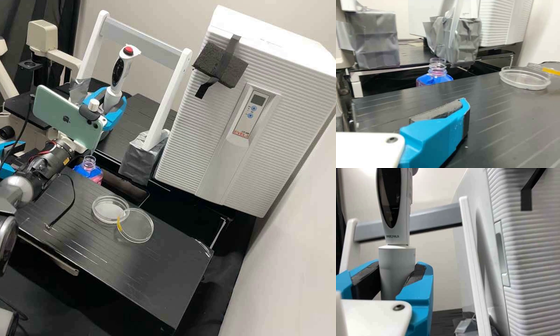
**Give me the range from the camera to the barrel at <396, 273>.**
Somewhere near 10.8 cm.

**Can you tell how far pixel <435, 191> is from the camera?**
About 107.6 cm.

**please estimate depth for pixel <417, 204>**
109.8 cm from the camera.

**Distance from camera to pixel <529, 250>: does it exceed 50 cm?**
no

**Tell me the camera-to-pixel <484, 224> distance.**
Approximately 31.3 cm.

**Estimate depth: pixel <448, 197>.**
Somewhere near 105.8 cm.

